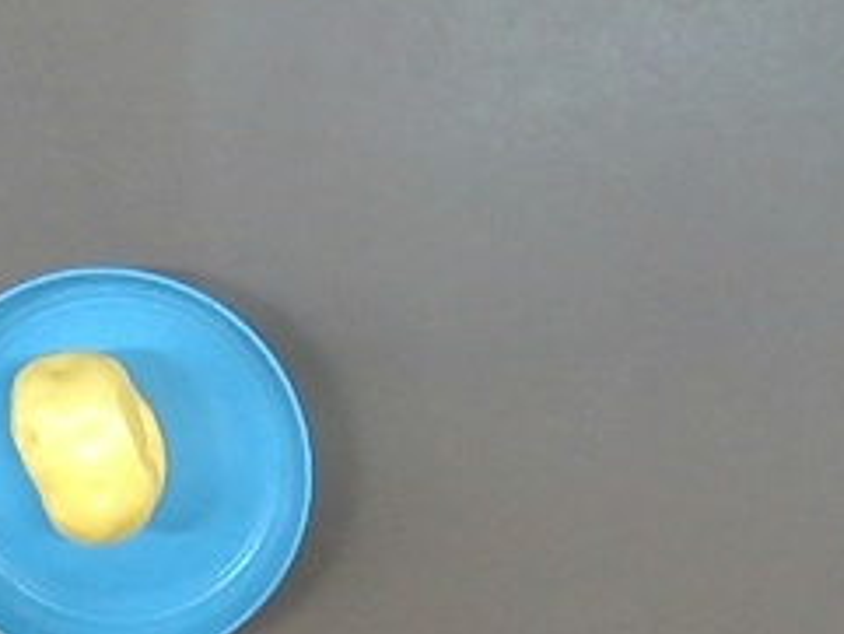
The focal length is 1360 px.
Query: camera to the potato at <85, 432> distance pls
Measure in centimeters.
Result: Around 61.5 centimeters.
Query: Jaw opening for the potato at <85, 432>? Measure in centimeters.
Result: That'd be about 6.0 centimeters.
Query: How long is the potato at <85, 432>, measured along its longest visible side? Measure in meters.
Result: I make the potato at <85, 432> about 0.090 meters.
